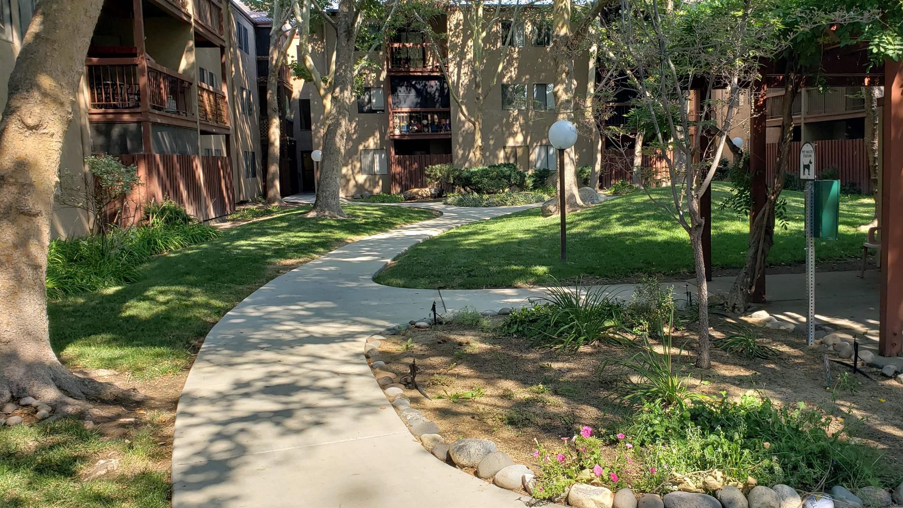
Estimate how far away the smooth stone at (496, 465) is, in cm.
431.2
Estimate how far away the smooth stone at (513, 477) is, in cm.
417.6
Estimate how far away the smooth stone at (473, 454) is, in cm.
448.4
